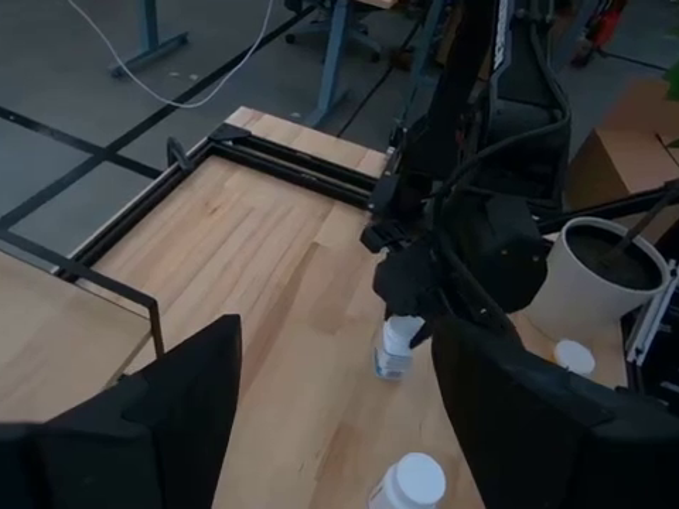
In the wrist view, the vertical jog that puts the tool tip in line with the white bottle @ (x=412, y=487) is 26.3 cm down.
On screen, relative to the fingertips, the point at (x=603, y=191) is higher.
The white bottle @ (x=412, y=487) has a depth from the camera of 39.2 cm.
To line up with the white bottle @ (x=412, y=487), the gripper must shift right.
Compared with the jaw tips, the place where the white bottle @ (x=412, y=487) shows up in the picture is lower.
